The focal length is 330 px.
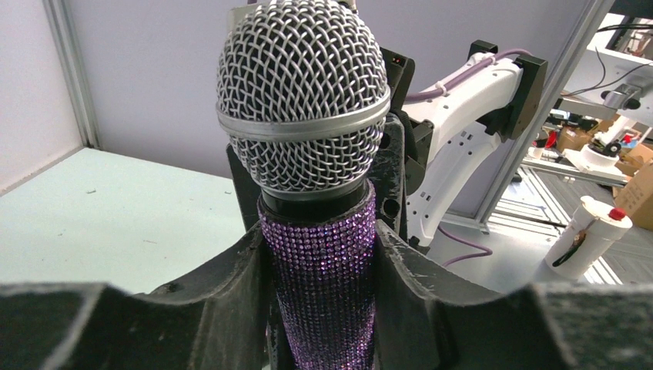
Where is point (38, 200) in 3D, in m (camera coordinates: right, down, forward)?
(-0.565, 0.030, 0.639)

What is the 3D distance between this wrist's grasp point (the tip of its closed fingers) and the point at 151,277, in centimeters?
50.5

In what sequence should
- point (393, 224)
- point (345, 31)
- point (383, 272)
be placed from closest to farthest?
point (345, 31) → point (383, 272) → point (393, 224)

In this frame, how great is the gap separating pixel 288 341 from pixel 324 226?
6.5 cm

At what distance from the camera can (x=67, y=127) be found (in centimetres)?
78.6

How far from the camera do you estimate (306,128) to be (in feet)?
0.28

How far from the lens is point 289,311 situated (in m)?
0.12

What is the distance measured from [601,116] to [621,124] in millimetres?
362

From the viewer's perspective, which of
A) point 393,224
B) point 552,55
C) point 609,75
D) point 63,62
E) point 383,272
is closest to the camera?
point 383,272

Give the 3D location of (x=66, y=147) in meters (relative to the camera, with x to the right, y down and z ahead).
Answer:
(-0.636, -0.091, 0.795)

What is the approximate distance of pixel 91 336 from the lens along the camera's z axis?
3.6cm

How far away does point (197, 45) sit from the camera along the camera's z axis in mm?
708

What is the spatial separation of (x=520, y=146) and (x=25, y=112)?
3.447 feet

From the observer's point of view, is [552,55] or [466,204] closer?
[552,55]

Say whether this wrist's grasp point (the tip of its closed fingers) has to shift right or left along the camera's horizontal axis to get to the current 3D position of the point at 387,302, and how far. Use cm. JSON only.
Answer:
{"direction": "right", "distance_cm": 2.0}

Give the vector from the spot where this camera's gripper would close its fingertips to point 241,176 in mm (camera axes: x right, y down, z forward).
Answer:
(-42, -23, 16)

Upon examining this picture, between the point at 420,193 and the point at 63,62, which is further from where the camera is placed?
the point at 63,62

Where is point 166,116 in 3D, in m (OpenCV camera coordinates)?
(-0.398, -0.168, 0.808)

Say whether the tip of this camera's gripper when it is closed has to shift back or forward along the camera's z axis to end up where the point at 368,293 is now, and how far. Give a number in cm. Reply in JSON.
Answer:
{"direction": "back", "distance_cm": 2.5}

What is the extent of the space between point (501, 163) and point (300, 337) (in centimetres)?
76.7

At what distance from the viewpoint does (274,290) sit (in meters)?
0.12

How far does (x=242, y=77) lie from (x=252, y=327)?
0.220ft

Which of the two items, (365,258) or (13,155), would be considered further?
(13,155)

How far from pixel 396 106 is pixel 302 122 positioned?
0.20 m

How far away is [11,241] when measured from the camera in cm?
55.4

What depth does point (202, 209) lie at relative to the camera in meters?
0.70

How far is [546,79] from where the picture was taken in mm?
651
